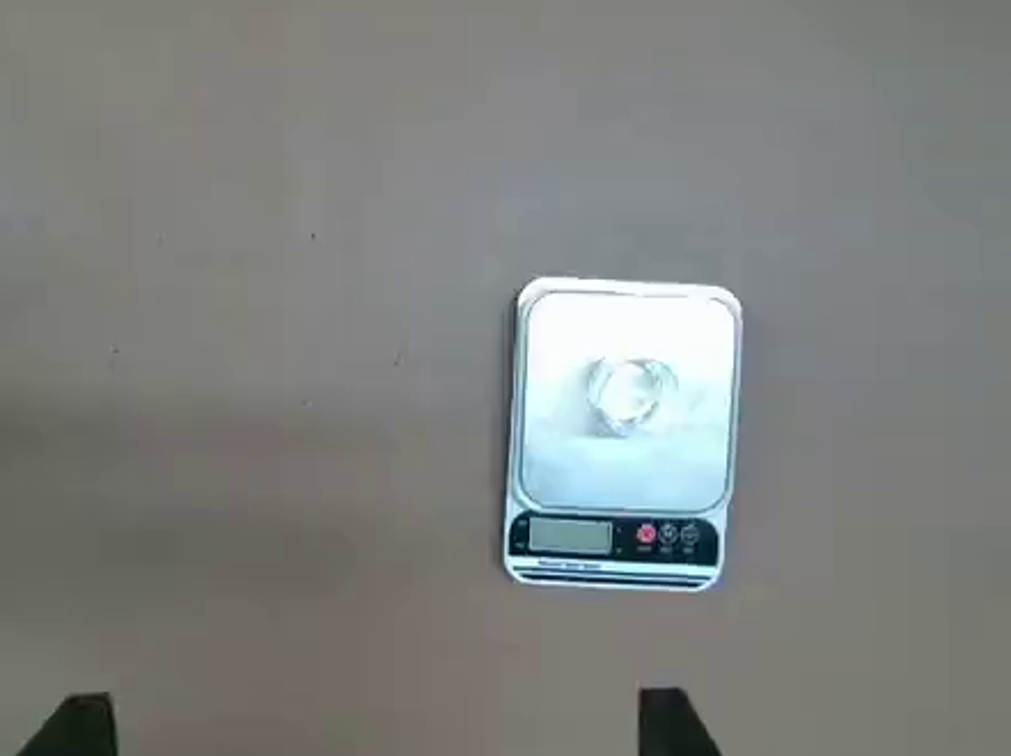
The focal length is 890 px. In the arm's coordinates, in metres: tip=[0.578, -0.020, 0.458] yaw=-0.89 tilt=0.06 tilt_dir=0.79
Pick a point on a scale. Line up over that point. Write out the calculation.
Scale: pixel (624, 486)
Spot straight below the gripper: (428, 430)
Offset right in the image: about 0.127 m
Offset up in the image: about -0.034 m
Image right, in the arm's axes = (cos(yaw), sin(yaw)) = (cos(-0.89), sin(-0.89)) = (0.629, -0.777)
Image up, in the arm's axes = (-sin(yaw), cos(yaw)) = (0.777, 0.629)
Move = offset right * image right + offset up * image up = 0.127 * (0.629, -0.777) + (-0.034) * (0.777, 0.629) = (0.053, -0.120) m
Target = tip + move = (0.578, -0.020) + (0.053, -0.120) = (0.631, -0.140) m
Length of the move = sqrt(0.053^2 + (-0.120)^2) = 0.131 m
Lined up before moving (within 0.02 m)? 0.131 >= 0.02, so no
